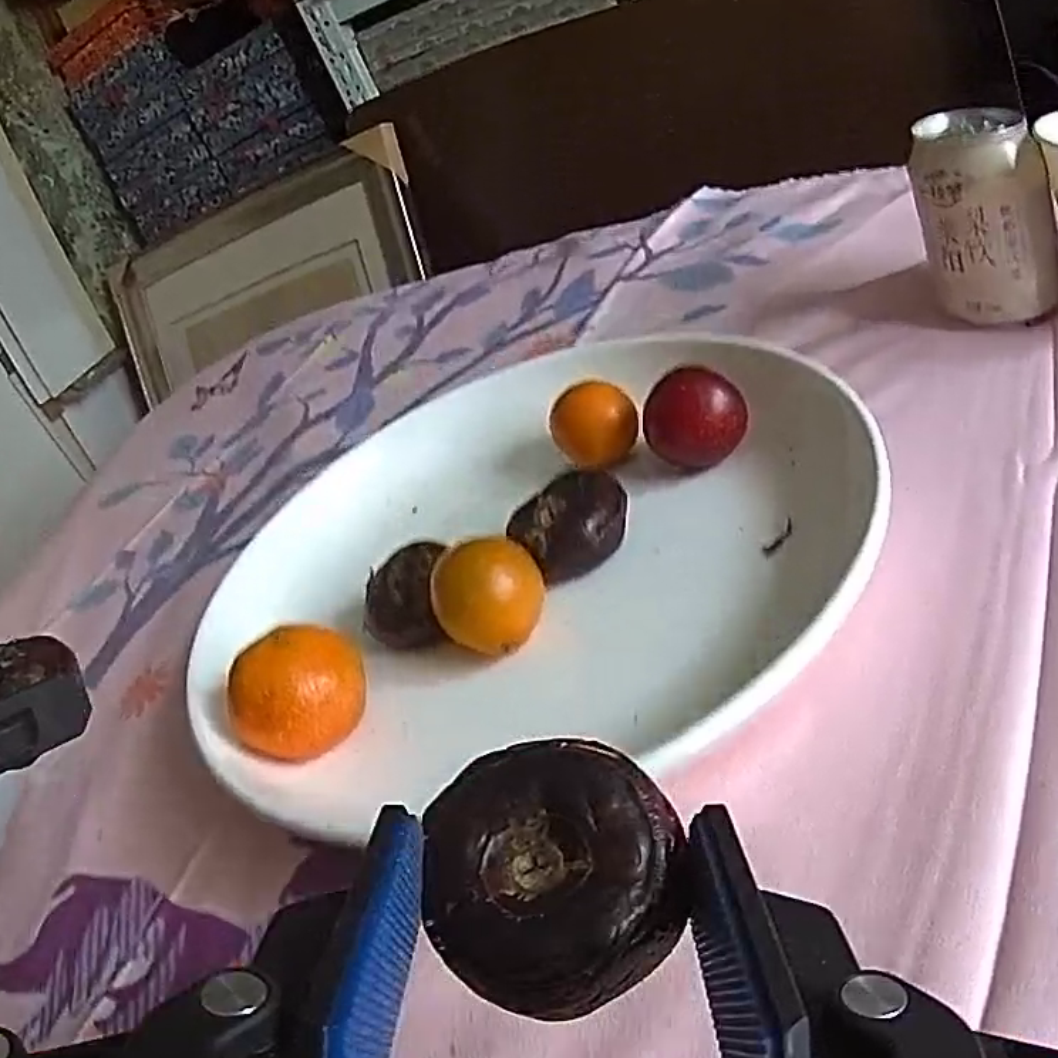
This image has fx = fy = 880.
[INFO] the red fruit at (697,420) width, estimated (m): 0.037
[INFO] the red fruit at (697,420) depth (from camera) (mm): 311
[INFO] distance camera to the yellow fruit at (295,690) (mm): 261
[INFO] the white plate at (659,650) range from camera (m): 0.267
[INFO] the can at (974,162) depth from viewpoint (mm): 296
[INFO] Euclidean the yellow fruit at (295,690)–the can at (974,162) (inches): 12.9
